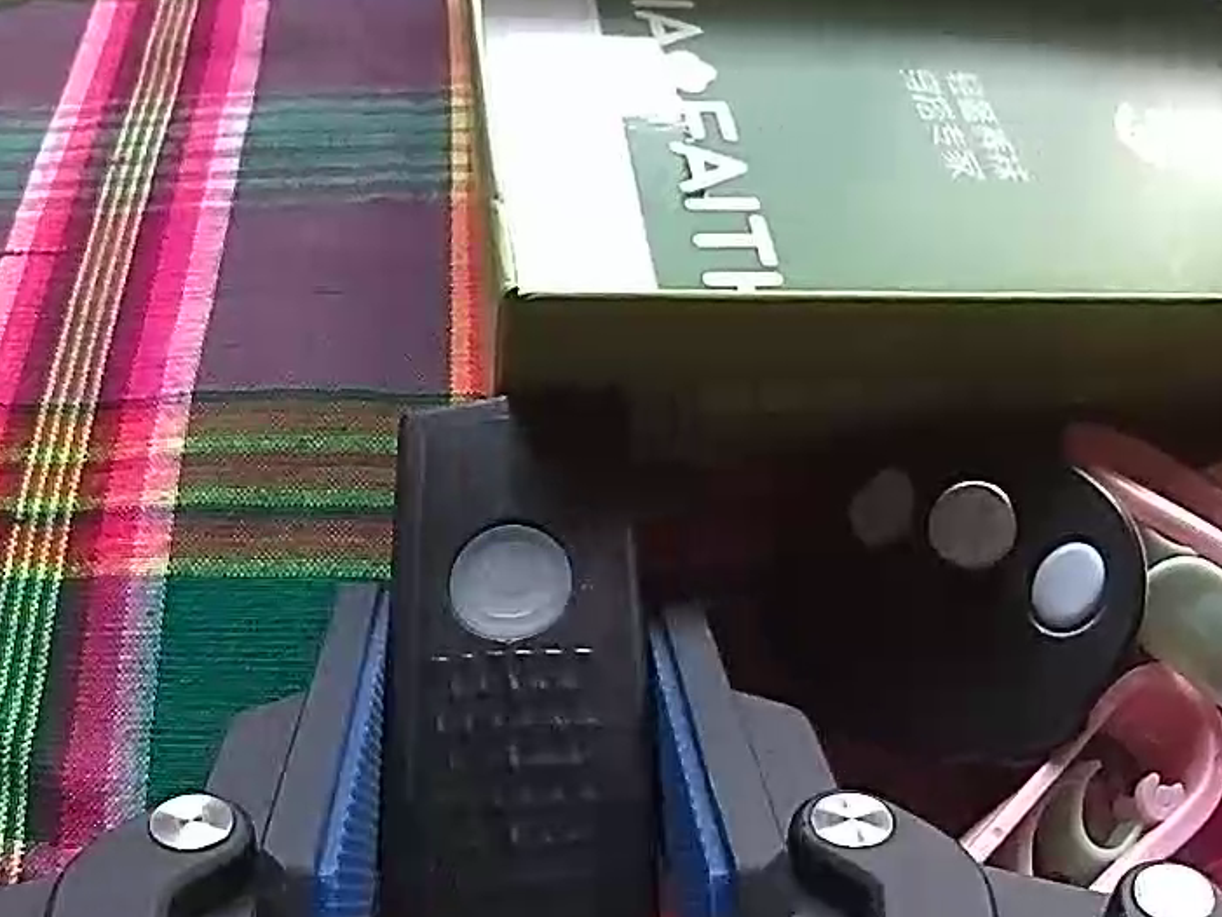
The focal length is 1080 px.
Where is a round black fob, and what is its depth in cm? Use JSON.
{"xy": [991, 569], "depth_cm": 11.4}
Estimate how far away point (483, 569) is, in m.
0.110
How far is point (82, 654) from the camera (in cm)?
12.4
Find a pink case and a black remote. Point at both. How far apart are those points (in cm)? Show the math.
Pink case: at (1205, 600), depth ≈ 10.3 cm
Black remote: at (509, 687), depth ≈ 10.2 cm
Difference in the image plane ≈ 8.1 cm
Depth difference = 10.3 - 10.2 = 0.1 cm
Total distance = sqrt(difference in the image plane^2 + depth difference^2) = sqrt(8.1^2 + 0.1^2) = 8.1 cm
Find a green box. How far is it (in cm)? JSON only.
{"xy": [1034, 325], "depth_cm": 12.0}
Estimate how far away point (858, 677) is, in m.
0.116
